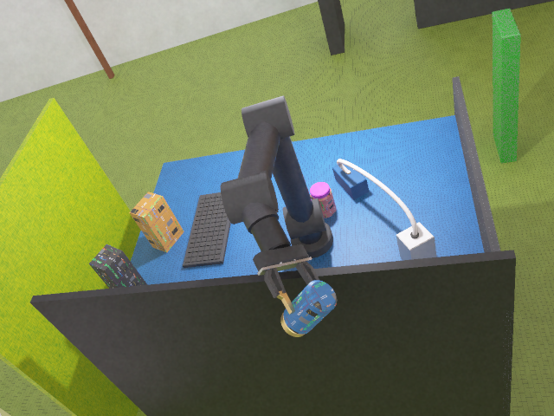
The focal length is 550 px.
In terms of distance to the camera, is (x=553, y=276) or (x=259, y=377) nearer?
(x=259, y=377)

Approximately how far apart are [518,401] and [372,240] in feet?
2.63

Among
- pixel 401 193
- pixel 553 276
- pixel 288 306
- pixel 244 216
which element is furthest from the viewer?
pixel 553 276

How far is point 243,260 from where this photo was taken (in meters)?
1.63

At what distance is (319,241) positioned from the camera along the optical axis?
155.1 cm

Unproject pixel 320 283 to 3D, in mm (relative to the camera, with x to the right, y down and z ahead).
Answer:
(81, 141, 1026)

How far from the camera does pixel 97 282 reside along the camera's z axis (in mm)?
2024

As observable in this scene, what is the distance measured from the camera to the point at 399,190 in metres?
1.65

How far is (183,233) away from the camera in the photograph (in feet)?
5.84

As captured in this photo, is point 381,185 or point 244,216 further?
point 381,185

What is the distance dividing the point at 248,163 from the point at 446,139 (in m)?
0.83

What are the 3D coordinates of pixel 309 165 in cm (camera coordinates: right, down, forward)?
(10.8, -14.0, 183.5)

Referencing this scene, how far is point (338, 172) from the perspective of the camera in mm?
1691

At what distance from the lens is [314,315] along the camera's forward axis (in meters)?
1.01

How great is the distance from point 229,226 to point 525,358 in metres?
1.11

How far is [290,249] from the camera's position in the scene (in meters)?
1.11

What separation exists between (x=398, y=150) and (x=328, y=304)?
2.935 ft

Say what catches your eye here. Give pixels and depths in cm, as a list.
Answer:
- keyboard [208,233]: 172.8 cm
- jar [324,198]: 159.4 cm
- box [157,222]: 167.3 cm
